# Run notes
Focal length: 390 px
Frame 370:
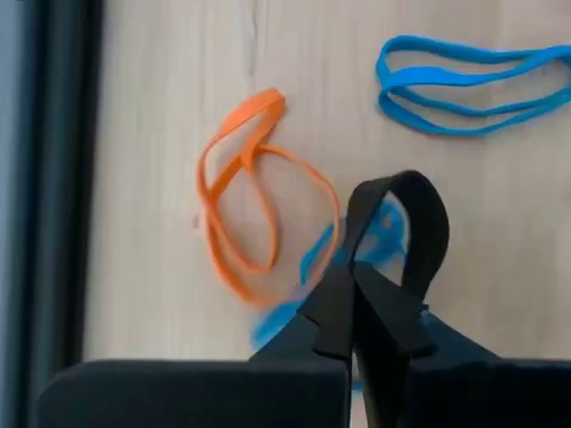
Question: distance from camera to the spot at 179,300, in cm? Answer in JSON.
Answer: {"estimate_cm": 16.0}

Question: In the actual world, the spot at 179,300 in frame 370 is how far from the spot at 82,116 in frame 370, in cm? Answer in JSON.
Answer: {"estimate_cm": 8.2}

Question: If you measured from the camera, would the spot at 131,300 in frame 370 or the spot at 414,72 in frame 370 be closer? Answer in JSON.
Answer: {"estimate": "spot at 414,72 in frame 370"}

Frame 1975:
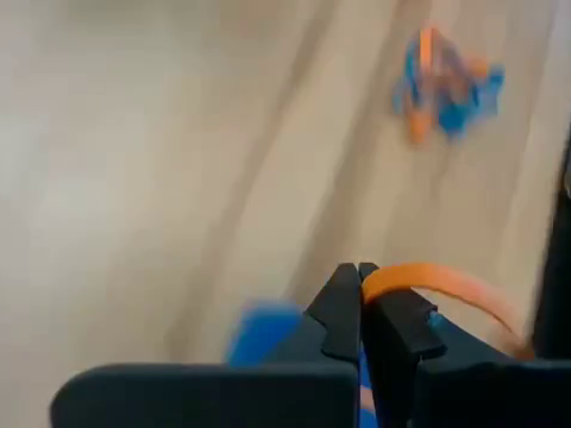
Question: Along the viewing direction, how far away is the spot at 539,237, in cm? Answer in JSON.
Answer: {"estimate_cm": 27.7}

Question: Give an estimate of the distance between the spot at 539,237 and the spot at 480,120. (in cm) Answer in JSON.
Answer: {"estimate_cm": 10.1}

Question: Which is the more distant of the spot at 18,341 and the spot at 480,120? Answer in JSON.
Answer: {"estimate": "spot at 480,120"}

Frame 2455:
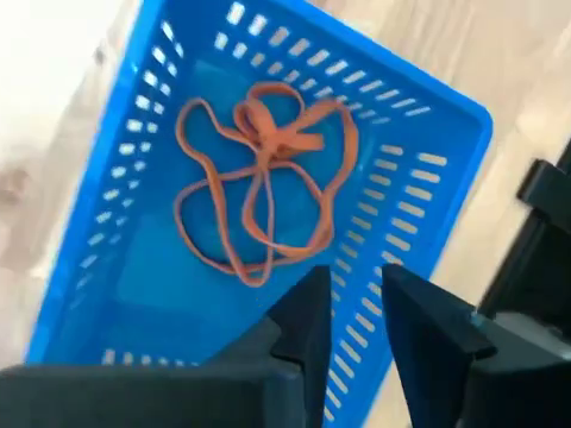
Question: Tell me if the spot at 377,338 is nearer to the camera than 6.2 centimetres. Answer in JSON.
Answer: {"estimate": false}

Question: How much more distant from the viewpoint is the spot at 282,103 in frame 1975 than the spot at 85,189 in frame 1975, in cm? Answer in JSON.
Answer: {"estimate_cm": 3.7}

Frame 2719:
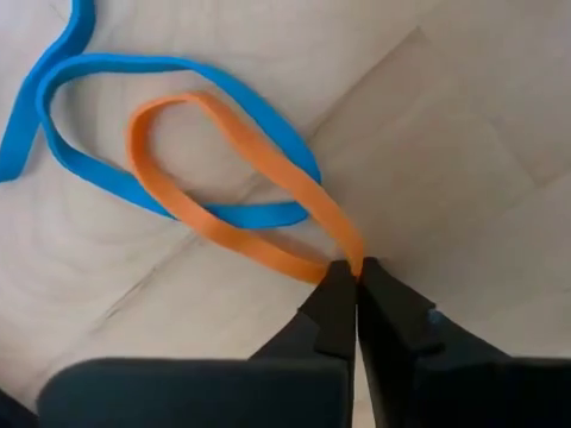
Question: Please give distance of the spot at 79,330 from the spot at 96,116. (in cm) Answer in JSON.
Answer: {"estimate_cm": 7.5}

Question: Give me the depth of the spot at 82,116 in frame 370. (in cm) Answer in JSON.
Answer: {"estimate_cm": 15.7}

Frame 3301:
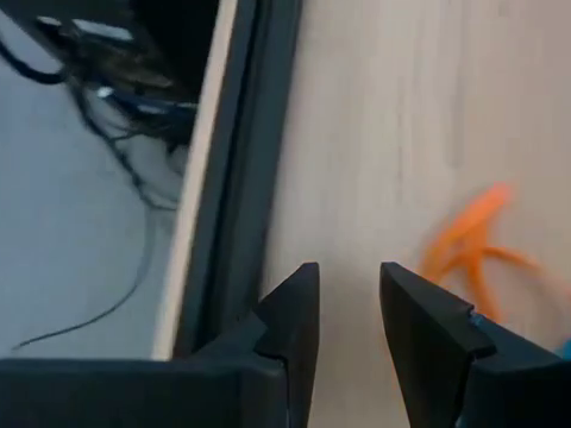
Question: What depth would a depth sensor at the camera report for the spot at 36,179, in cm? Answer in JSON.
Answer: {"estimate_cm": 101.6}

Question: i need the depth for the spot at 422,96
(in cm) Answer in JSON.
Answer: {"estimate_cm": 13.5}

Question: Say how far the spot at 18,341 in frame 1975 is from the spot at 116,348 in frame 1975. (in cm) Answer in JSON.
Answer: {"estimate_cm": 3.7}

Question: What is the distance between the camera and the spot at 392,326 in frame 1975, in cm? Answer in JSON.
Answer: {"estimate_cm": 6.7}

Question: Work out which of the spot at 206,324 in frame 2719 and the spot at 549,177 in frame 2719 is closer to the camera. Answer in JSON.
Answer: {"estimate": "spot at 549,177 in frame 2719"}

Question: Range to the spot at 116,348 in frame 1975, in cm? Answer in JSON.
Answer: {"estimate_cm": 17.8}

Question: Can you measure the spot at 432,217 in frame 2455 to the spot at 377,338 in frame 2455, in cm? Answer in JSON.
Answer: {"estimate_cm": 5.1}

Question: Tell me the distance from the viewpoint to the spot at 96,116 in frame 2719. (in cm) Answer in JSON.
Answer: {"estimate_cm": 9.3}

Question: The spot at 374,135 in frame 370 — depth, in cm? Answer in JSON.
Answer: {"estimate_cm": 14.7}

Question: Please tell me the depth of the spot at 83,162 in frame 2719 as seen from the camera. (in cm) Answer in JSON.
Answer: {"estimate_cm": 9.7}

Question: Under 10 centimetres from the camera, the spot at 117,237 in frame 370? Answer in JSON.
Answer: {"estimate": false}

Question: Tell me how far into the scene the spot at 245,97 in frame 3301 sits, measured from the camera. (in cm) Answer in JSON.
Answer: {"estimate_cm": 12.2}

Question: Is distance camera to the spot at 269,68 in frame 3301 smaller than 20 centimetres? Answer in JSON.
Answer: {"estimate": true}

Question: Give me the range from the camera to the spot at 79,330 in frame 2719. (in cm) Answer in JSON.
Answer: {"estimate_cm": 13.0}

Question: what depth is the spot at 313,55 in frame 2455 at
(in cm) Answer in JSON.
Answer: {"estimate_cm": 12.2}

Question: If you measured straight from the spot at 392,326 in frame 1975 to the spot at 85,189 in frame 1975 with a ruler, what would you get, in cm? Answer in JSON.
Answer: {"estimate_cm": 16.1}

